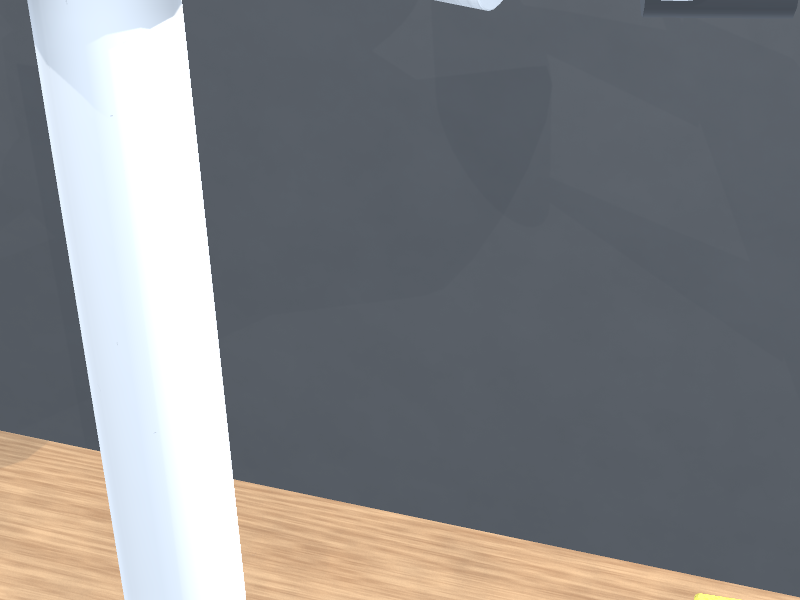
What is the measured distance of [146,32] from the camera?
0.642 meters

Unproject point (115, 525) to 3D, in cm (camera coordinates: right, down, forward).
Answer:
(-11.9, 9.4, 79.1)

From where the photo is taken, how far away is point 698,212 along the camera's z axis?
128.6cm

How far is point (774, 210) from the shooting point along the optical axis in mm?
1266

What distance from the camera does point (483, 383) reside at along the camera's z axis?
144.4 cm

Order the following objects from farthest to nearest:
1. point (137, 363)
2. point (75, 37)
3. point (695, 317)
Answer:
point (695, 317) > point (137, 363) > point (75, 37)

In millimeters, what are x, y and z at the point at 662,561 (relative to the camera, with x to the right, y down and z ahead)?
(208, 207, 1501)

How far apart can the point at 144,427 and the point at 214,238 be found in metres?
0.706

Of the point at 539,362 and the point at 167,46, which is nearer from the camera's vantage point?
the point at 167,46

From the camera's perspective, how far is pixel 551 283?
1364mm

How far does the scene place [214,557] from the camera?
0.793m

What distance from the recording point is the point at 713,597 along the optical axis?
1047mm

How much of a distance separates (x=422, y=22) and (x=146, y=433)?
0.582 metres

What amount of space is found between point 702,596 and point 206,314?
1.413 ft

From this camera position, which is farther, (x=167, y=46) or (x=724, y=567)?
(x=724, y=567)

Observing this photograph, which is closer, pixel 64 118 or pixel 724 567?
pixel 64 118

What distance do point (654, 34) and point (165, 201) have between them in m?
0.600

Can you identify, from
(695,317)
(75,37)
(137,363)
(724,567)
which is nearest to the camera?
(75,37)

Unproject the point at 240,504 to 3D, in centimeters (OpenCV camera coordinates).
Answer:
(-9.7, 12.4, 114.8)

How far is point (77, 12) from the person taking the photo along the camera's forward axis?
2.073ft

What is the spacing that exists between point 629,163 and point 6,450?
45.3 centimetres

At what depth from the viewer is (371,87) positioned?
1.307 metres

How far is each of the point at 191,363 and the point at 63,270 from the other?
80.4 centimetres
